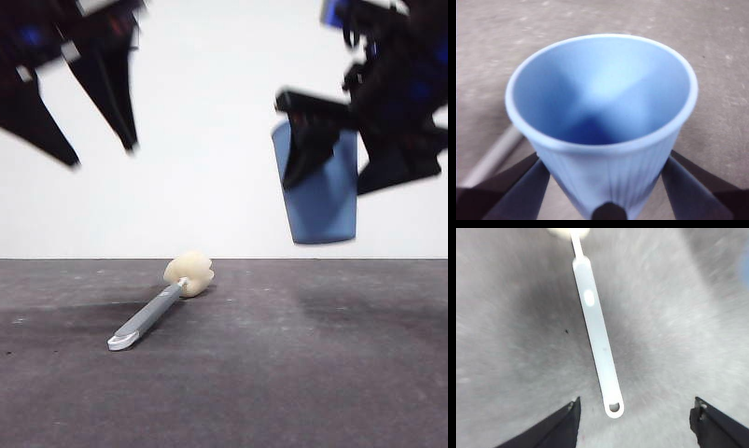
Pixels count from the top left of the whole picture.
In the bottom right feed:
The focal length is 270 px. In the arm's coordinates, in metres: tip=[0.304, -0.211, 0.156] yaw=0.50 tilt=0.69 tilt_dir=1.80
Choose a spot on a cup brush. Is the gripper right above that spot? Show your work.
Cup brush: pixel (596, 331)
Going straight down, the gripper lands at: (605, 422)
Offset right in the picture ≈ -0.014 m
Offset up in the picture ≈ 0.095 m
Picture right, in the arm's axes = (cos(yaw), sin(yaw)) = (cos(0.50), sin(0.50)) = (0.878, 0.479)
Picture up, in the arm's axes = (-sin(yaw), cos(yaw)) = (-0.479, 0.878)
Move = offset right × picture right + offset up × picture up = -0.014 × (0.878, 0.479) + 0.095 × (-0.479, 0.878) = (-0.058, 0.077) m
New position = tip + move = (0.304, -0.211) + (-0.058, 0.077) = (0.246, -0.134) m
Distance to move = √((-0.058)² + 0.077²) = 0.096 m
Lined up (within 0.02 m)? 0.096 ≥ 0.02, so no
